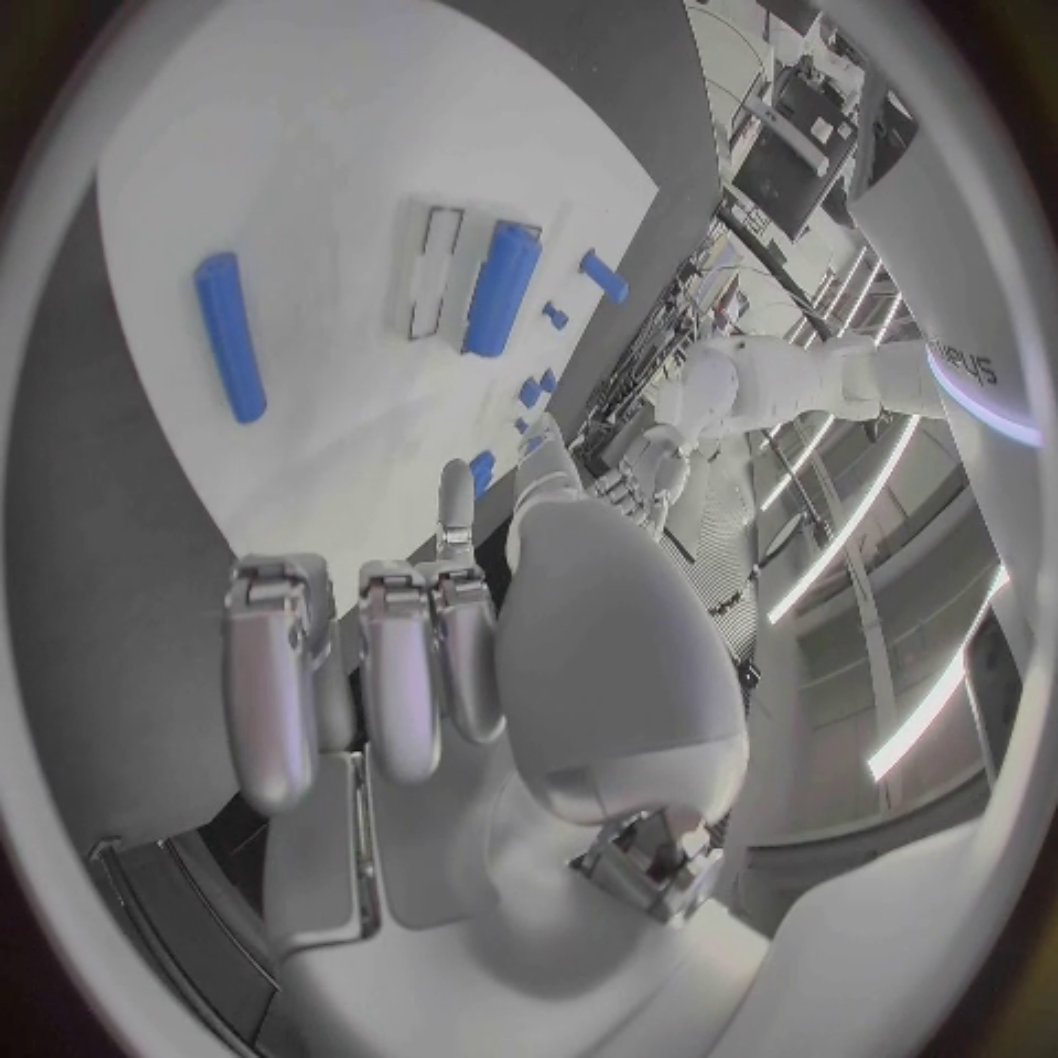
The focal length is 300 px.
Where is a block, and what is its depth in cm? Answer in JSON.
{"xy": [499, 289], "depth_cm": 13.5}
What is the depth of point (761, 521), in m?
2.547
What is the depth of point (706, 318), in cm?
86.0
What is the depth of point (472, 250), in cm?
12.8
